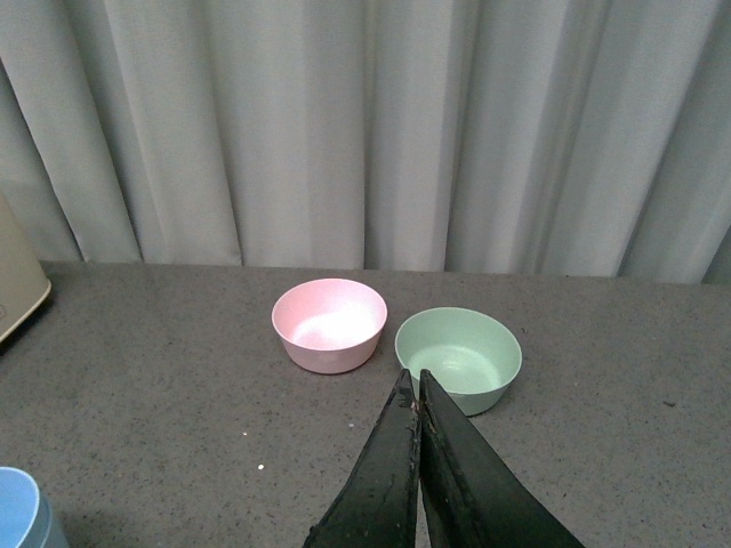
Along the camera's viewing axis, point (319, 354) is 43.5 cm out.
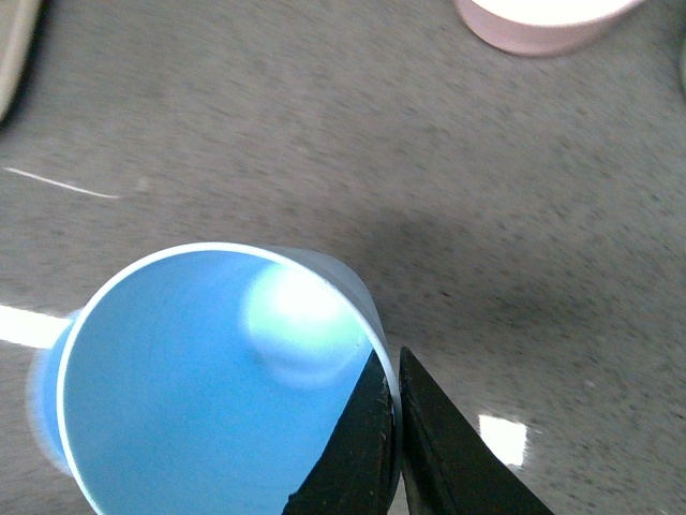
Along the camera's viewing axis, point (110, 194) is 29.3 cm out.
